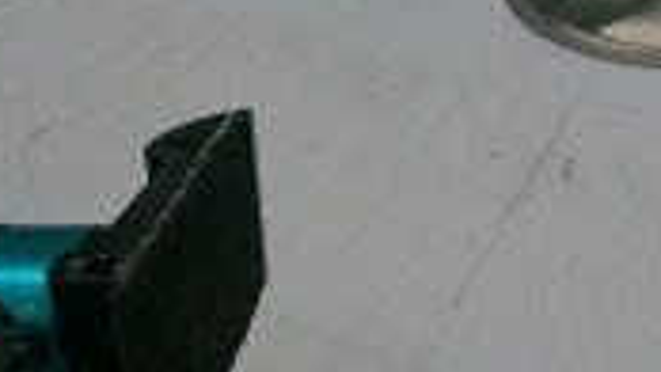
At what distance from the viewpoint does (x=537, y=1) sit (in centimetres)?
33.5

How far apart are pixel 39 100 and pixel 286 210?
0.443ft

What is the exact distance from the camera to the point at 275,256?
255mm

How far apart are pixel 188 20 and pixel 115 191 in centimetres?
11.7

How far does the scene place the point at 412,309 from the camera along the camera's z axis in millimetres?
230

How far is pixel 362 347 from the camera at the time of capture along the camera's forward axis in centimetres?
22.4

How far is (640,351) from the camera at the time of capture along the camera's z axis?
0.204 metres

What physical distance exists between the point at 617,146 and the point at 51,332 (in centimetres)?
22.3

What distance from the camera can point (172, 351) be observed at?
82mm

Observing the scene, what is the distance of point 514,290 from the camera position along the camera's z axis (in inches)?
8.94

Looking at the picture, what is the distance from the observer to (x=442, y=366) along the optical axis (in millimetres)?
214

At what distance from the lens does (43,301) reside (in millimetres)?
79

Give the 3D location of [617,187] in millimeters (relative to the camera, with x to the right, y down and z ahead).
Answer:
(90, 1, 250)

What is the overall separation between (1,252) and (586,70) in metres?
0.256

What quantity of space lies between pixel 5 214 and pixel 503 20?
20.1 centimetres

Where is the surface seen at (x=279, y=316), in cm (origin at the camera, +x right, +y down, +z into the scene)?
(-1.3, 3.6, 23.7)

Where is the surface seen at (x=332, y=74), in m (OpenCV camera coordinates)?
(0.002, -0.044, 0.327)

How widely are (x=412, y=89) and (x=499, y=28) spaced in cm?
5.3
